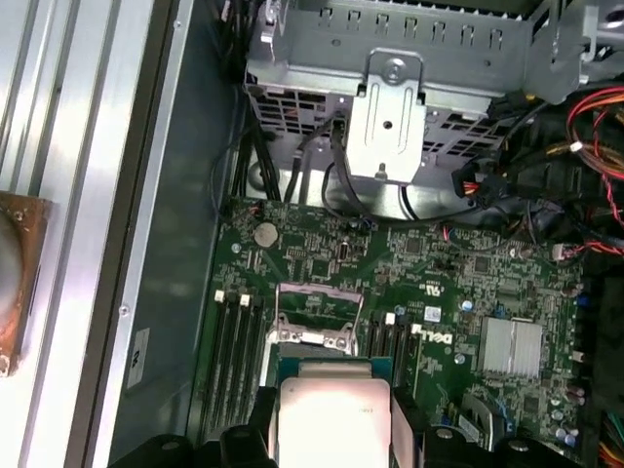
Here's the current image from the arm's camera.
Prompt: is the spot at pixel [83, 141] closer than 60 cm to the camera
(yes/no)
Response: Yes.

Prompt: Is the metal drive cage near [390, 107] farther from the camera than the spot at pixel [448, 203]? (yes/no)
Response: No.

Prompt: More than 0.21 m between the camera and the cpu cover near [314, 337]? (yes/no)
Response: Yes.

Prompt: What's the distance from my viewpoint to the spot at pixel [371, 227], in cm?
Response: Close to 32.3 cm.

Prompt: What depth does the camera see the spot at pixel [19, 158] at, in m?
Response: The spot at pixel [19, 158] sits about 0.356 m away.

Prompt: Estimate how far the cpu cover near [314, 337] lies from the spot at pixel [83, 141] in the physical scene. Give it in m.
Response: Looks like 0.277 m.

